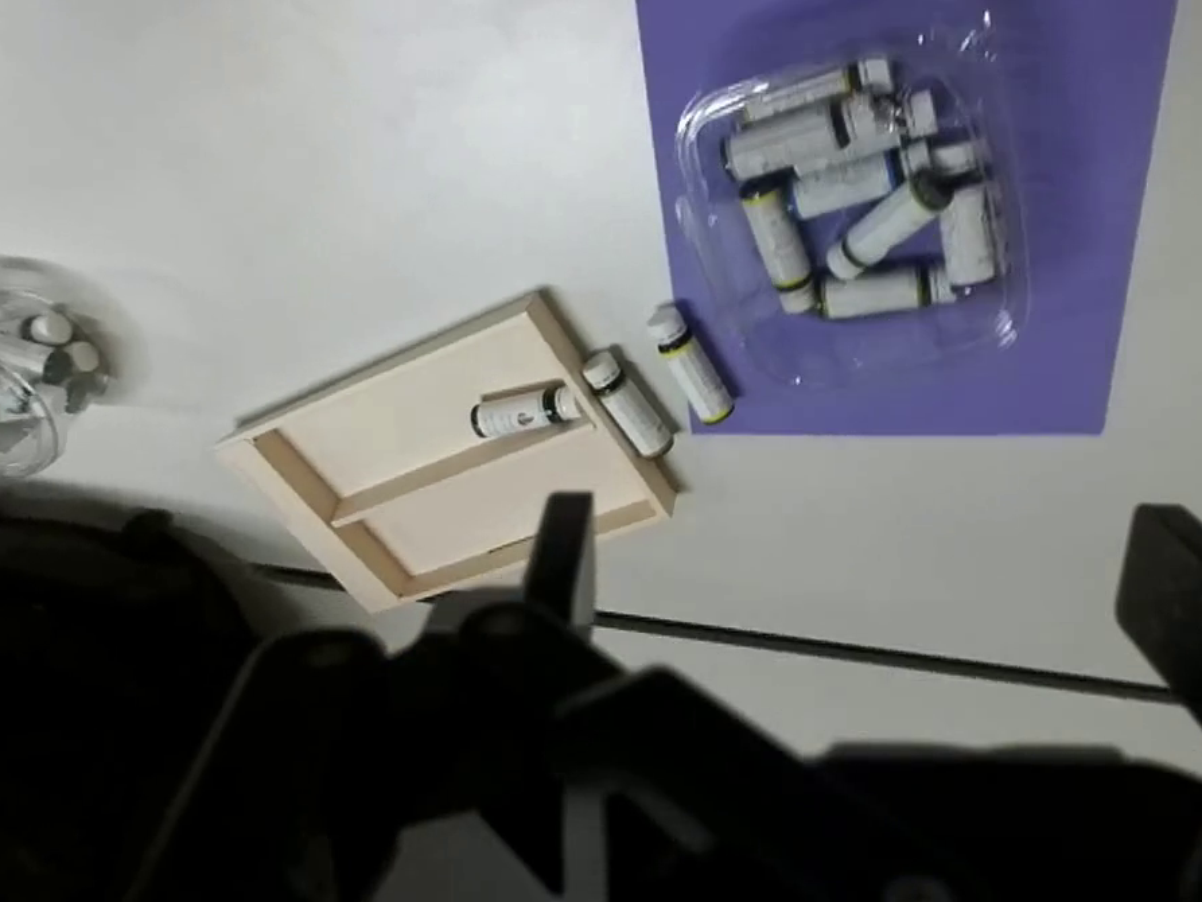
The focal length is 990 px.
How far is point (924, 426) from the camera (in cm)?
63.4
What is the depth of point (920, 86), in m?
0.501
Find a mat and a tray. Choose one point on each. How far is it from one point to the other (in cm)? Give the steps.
Mat: at (1051, 384), depth ≈ 60.2 cm
Tray: at (500, 513), depth ≈ 73.7 cm
Gap in the image plane ≈ 37.2 cm
Depth gap = 73.7 - 60.2 = 13.5 cm
Distance = √(gap in the image plane² + depth gap²) = √(37.2² + 13.5²) = 39.6 cm
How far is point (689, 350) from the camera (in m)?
0.606
